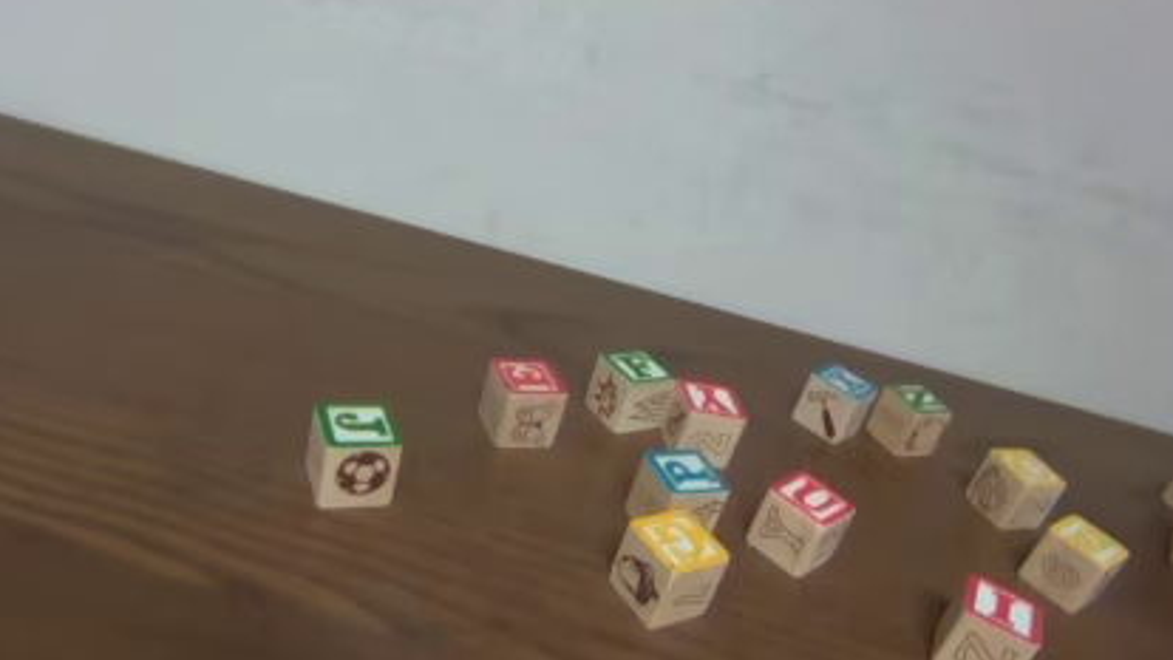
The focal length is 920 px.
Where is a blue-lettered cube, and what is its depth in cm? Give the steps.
Location: (681, 482)
Edges: (636, 479), (728, 492)
Span in pixels = √((728 - 636)² + (492 - 479)²) = 93 px
Real span ≈ 3.9 cm
Distance from the camera = focal length × real span / span in pixels = 920 × 3.9 / 93 = 38.6 cm
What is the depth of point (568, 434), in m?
0.45
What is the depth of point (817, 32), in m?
0.54
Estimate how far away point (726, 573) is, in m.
0.39
